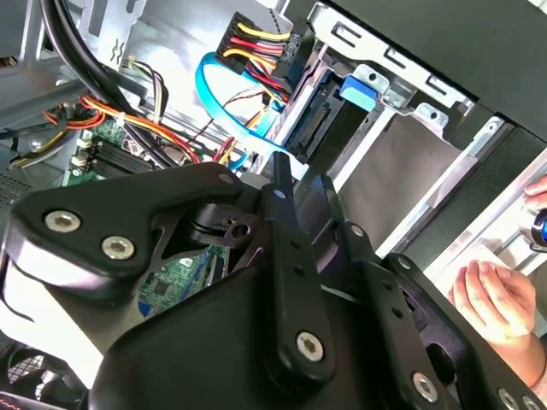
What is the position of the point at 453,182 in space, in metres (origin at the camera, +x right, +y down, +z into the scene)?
(0.089, -0.010, 0.166)

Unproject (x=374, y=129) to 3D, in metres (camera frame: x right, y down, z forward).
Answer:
(0.051, -0.037, 0.169)

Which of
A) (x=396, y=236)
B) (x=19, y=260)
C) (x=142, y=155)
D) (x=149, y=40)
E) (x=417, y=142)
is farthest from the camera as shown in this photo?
(x=142, y=155)

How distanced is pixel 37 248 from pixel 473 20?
0.16 metres

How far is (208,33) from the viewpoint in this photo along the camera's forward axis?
0.29 meters

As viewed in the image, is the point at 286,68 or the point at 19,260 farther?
the point at 286,68

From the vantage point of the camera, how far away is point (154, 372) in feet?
0.18

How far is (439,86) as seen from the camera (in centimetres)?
14.4

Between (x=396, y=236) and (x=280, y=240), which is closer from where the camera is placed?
(x=280, y=240)

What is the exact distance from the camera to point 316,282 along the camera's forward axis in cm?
8.2

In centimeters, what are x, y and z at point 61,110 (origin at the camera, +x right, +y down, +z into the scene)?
(-17.4, -7.6, 27.5)

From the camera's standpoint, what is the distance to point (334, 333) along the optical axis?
80 millimetres

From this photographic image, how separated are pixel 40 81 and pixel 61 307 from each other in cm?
21.9

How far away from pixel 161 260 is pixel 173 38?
252 mm

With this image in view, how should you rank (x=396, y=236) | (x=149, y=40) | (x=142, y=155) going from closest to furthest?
(x=396, y=236)
(x=149, y=40)
(x=142, y=155)

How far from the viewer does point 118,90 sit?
226 mm

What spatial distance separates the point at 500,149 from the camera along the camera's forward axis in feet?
0.50

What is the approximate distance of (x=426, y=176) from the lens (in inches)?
7.99

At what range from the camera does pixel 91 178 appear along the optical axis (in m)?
0.34

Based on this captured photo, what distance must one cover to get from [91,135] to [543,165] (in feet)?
1.46

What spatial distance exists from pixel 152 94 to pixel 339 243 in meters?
0.26

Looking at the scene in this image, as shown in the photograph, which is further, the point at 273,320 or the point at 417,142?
the point at 417,142

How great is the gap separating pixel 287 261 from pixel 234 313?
1.9 centimetres
